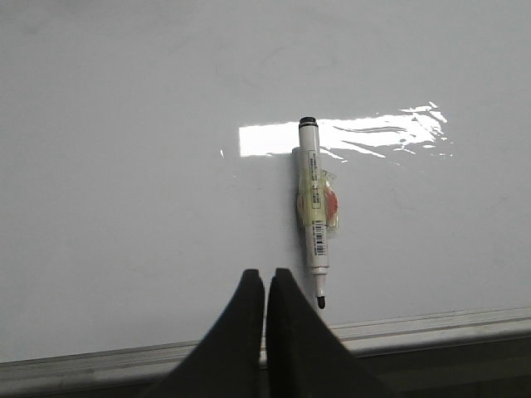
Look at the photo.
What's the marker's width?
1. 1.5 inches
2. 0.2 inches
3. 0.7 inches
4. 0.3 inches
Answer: 3
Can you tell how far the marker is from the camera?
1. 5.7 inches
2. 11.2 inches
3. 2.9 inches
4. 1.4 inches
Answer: 2
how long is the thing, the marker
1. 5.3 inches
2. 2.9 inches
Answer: 1
